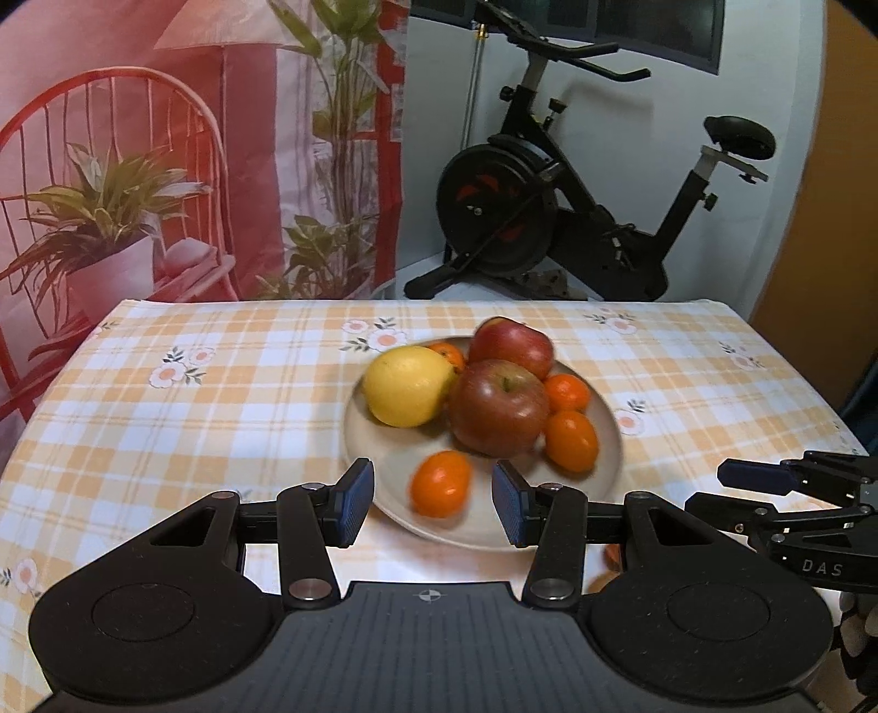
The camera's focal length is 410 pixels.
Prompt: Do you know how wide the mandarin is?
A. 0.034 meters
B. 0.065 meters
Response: A

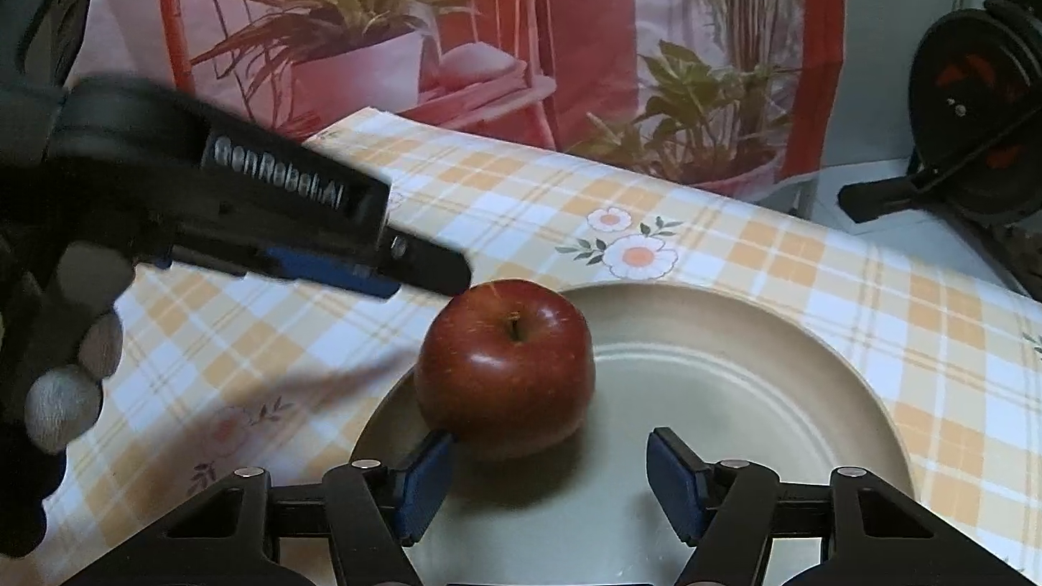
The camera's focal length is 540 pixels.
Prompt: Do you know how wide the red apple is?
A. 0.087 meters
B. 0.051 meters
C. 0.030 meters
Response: B

